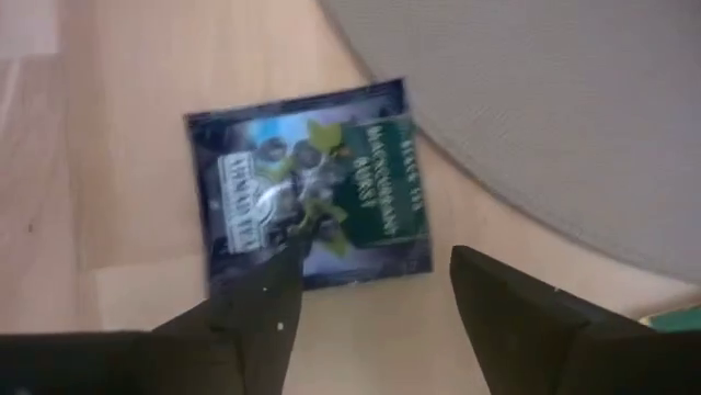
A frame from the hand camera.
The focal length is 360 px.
Tell me how much more distant the spot at <699, 206> is than the spot at <462, 257>.
Answer:
Approximately 2.4 cm.
how far away is the dark packet near <312, 192> from the spot at <445, 76>
Answer:
Approximately 6.2 cm.
What's the range from the camera to the dark packet near <312, 192>?
Answer:
Approximately 12.1 cm.
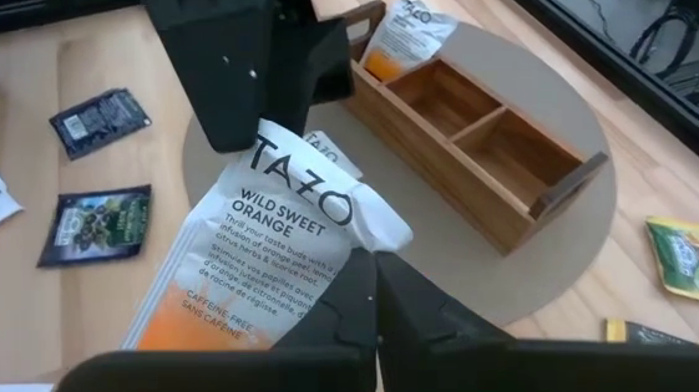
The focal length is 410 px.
Tell me how much more distant the wooden tray near <477, 140> is than the spot at <293, 148>.
Answer:
Approximately 21.5 cm.
how far away is the spot at <263, 279> from the wooden tray near <477, 140>
Answer:
Approximately 26.0 cm.
What's the range from the camera to the spot at <127, 244>?
Answer:
Approximately 29.6 cm.
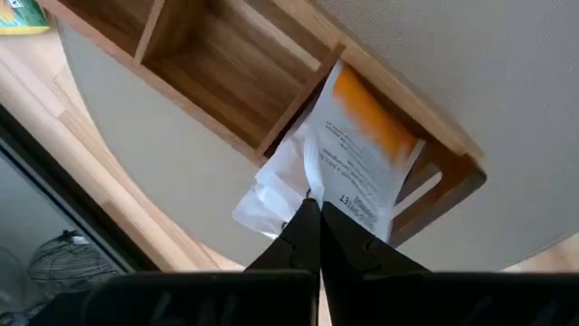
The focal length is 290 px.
Tell me how much more distant the spot at <92, 229> is than the wooden tray near <227, 86>.
Answer:
Approximately 7.9 cm.
how far away is the spot at <437, 56> from the wooden tray near <227, 86>
Answer:
Approximately 12.3 cm.
What's the range from the camera to the spot at <143, 265>?
Answer:
Approximately 28.8 cm.
